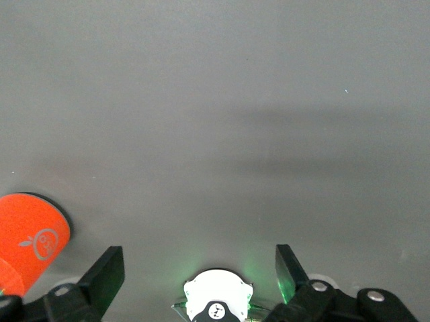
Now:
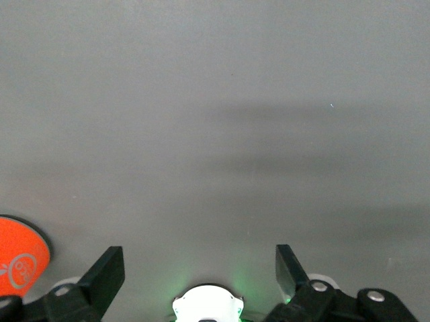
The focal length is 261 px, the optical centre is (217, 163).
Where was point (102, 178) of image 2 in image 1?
[120, 159]
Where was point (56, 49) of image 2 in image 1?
[81, 34]
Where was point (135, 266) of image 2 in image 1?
[149, 248]
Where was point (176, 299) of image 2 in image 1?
[187, 282]
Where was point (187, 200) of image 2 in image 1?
[200, 184]
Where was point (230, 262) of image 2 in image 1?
[241, 248]
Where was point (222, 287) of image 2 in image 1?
[232, 272]
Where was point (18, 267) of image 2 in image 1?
[42, 241]
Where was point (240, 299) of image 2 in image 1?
[250, 285]
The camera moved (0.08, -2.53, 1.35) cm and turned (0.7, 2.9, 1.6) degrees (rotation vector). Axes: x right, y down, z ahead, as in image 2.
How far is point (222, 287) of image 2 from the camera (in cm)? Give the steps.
Match in image 1: (232, 272)
Lens distortion: small
Without the rotation = (232, 272) rotated by (-0.7, -2.9, -1.6) degrees = (222, 275)
Parallax in y = 275 - 287 = -12 px
Pixels from centre = 275 - 163 = 112 px
Depth = (focal length * move down - pixels from centre * move ahead) / parallax = (261 * (-2.53) - 112 * 1.35) / (-12) = (-660.33 - 151.2) / (-12) = -811.53 / (-12) = 67.6 cm
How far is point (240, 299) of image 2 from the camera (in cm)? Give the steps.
Match in image 1: (250, 285)
Lens distortion: small
Without the rotation = (250, 285) rotated by (-0.7, -2.9, -1.6) degrees = (240, 287)
Parallax in y = 287 - 299 = -12 px
Pixels from centre = 287 - 163 = 124 px
Depth = (focal length * move down - pixels from centre * move ahead) / parallax = (261 * (-2.53) - 124 * 1.35) / (-12) = (-660.33 - 167.4) / (-12) = -827.73 / (-12) = 69.0 cm
